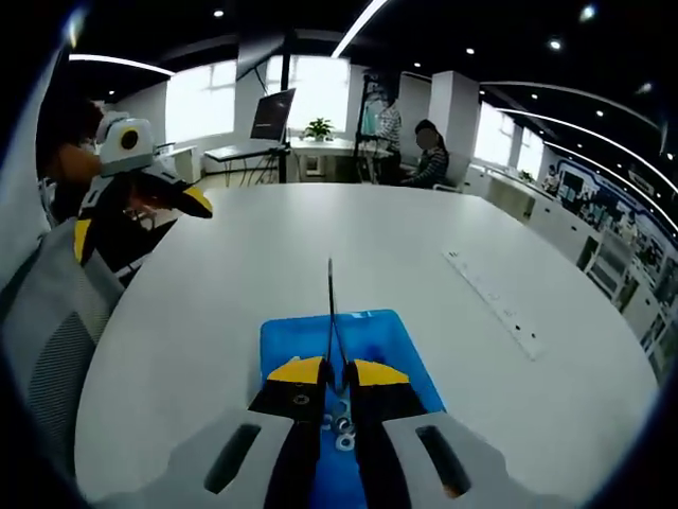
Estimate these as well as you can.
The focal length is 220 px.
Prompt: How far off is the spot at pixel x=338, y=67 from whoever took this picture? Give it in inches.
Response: approx. 123 in

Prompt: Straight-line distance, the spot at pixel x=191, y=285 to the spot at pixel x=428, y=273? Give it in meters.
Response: approx. 0.37 m

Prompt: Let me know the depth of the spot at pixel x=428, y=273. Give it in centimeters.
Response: approx. 35 cm

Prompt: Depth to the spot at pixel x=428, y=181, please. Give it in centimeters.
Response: approx. 184 cm

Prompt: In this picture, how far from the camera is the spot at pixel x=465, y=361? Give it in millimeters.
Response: approx. 205 mm

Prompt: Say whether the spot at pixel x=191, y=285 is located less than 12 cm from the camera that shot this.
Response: no

